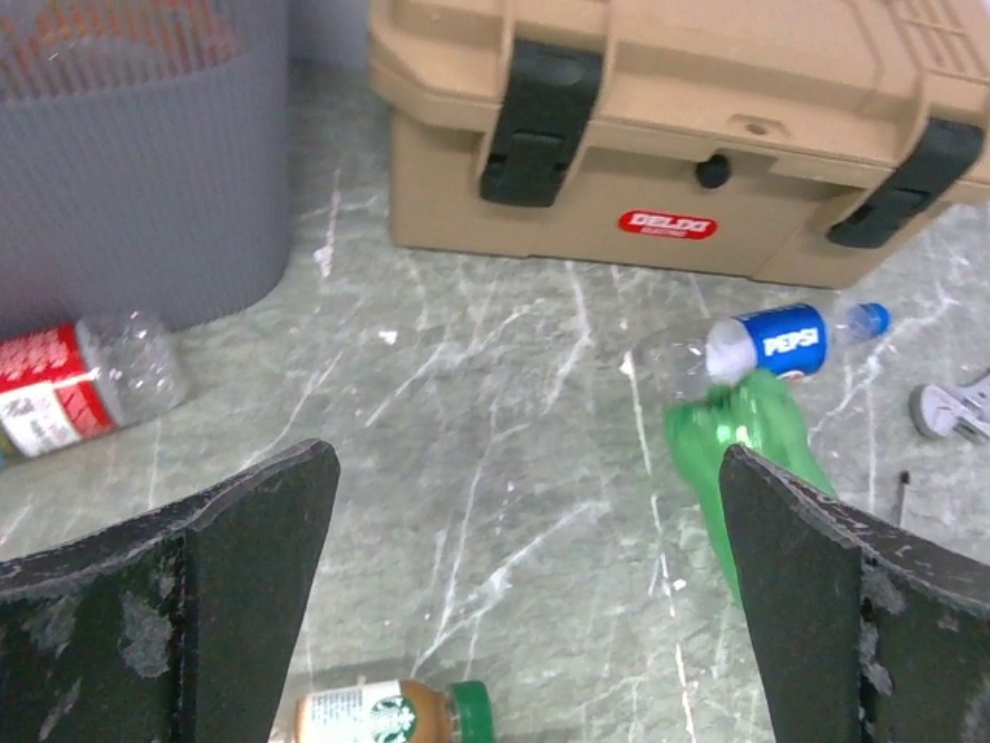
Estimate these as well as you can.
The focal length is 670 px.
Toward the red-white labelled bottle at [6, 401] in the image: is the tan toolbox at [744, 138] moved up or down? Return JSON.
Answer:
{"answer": "down"}
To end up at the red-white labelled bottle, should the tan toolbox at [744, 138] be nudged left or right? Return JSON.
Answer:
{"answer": "left"}
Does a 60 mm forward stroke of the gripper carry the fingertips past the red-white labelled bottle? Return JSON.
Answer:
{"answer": false}
